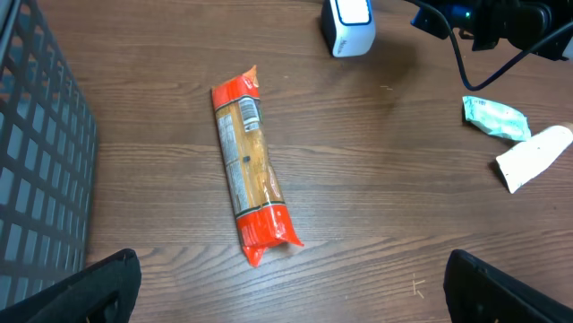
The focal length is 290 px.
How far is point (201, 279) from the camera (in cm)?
39.7
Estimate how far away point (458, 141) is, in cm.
57.9
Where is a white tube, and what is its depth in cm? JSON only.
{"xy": [534, 153], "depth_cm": 55.6}
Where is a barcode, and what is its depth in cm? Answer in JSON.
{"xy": [247, 104], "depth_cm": 45.6}
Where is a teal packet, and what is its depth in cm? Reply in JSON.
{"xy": [494, 117], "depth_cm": 58.4}
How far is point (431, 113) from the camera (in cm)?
59.5
